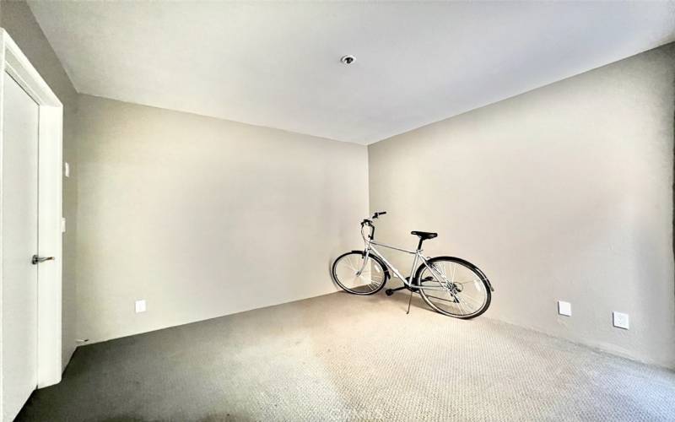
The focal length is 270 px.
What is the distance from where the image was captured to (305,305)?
11.1 ft

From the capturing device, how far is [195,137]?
2957 mm

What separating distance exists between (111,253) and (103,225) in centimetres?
27

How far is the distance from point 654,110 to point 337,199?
3168 millimetres

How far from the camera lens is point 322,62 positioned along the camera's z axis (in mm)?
2033

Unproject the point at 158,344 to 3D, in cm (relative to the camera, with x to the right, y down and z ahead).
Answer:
(-160, 119, 239)

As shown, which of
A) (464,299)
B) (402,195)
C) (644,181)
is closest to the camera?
(644,181)

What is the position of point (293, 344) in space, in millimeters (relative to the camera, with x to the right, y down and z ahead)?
(-391, 1179, 2371)

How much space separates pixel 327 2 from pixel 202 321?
10.1 ft

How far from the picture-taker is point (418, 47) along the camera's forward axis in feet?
6.16

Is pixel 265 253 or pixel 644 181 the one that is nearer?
pixel 644 181

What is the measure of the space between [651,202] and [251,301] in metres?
3.78

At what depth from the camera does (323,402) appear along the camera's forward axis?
162 centimetres

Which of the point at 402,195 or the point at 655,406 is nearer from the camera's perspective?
the point at 655,406

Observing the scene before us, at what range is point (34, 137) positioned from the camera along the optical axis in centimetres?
173

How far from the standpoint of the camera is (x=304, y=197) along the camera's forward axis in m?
3.73

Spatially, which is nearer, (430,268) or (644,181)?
(644,181)

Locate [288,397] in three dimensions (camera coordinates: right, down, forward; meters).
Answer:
(-0.30, 1.16, 1.68)

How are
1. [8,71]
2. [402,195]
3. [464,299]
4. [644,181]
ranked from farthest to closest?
1. [402,195]
2. [464,299]
3. [644,181]
4. [8,71]

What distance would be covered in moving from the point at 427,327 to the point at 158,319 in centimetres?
270

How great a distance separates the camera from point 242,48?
1.85 meters

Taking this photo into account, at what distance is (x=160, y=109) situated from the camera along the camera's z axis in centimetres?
278

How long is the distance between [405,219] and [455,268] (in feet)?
3.24
